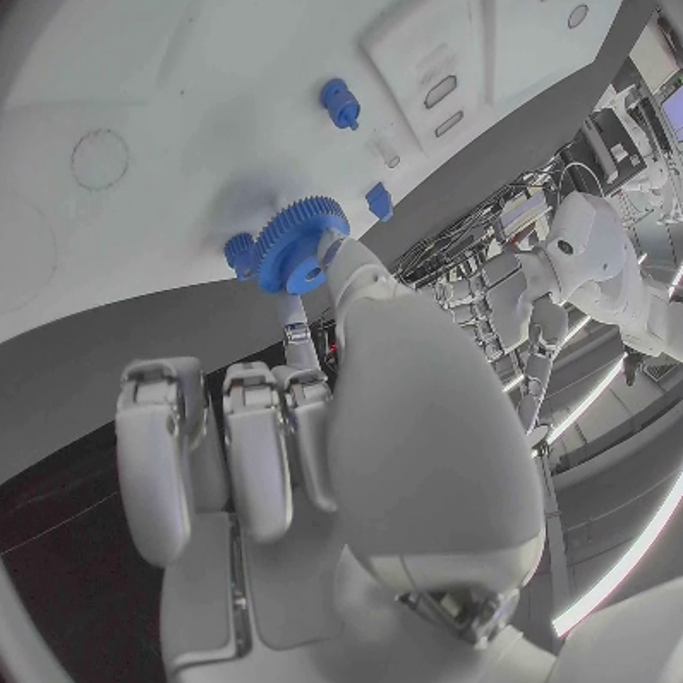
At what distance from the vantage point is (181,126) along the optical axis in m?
0.061

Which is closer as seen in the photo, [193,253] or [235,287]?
[193,253]

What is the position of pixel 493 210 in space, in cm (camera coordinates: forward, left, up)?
(49.0, -39.7, 28.0)

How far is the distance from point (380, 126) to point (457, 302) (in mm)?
178

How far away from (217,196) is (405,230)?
0.322 meters

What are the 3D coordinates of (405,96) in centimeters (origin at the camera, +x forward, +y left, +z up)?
(9.3, -3.2, 10.4)

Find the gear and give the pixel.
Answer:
(299, 242)

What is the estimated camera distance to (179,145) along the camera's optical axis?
6.7 centimetres

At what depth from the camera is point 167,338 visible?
0.199 m

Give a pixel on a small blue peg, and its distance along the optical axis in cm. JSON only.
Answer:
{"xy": [340, 103], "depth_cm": 7.9}

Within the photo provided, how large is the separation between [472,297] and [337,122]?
8.40 inches

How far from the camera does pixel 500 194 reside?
0.437 metres

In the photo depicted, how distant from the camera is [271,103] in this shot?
76 millimetres

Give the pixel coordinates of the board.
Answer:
(215, 66)

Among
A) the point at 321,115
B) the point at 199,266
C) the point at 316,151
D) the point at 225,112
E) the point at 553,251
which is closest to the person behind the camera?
the point at 225,112

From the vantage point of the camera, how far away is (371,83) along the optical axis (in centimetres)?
8.7

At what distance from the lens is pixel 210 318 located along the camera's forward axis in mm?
229

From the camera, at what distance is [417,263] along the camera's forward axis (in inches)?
23.49

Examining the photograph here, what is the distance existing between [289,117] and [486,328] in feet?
0.801

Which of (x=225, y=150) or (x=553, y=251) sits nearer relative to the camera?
(x=225, y=150)
